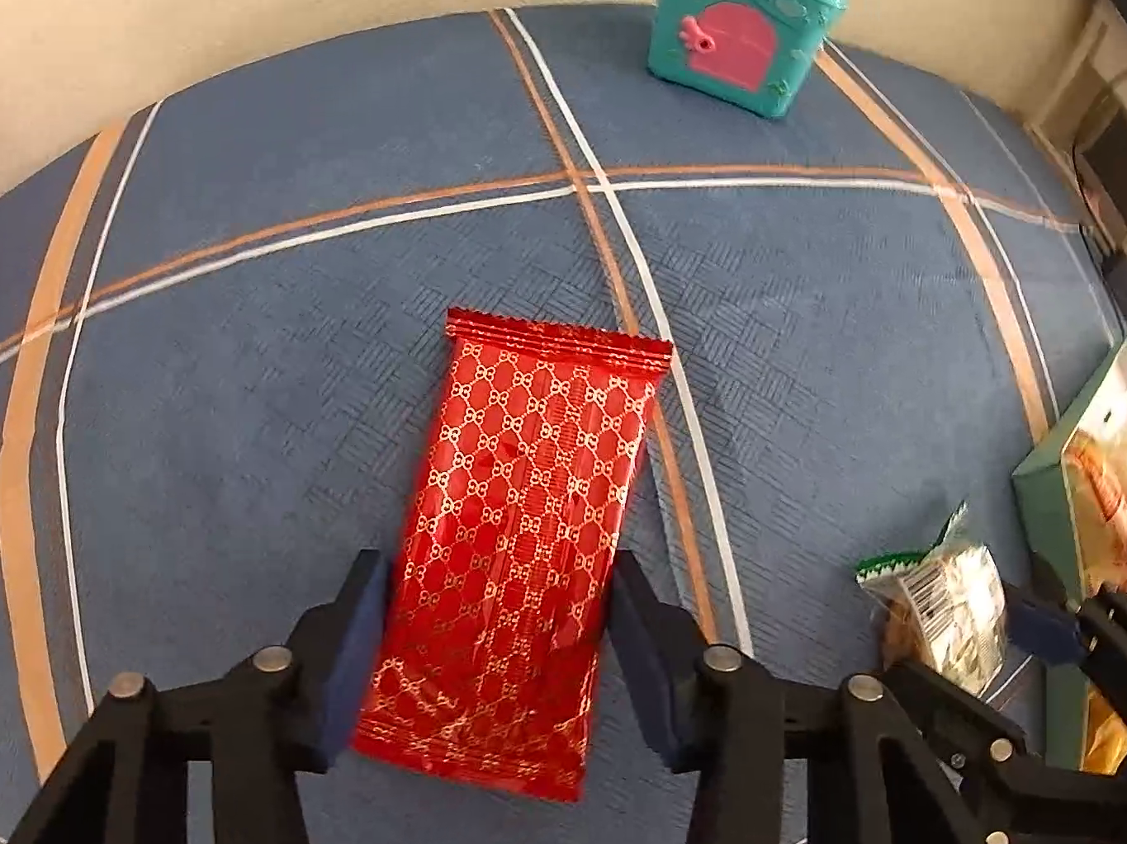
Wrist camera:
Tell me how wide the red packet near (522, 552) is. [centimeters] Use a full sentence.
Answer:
The real width of the red packet near (522, 552) is roughly 4.5 cm.
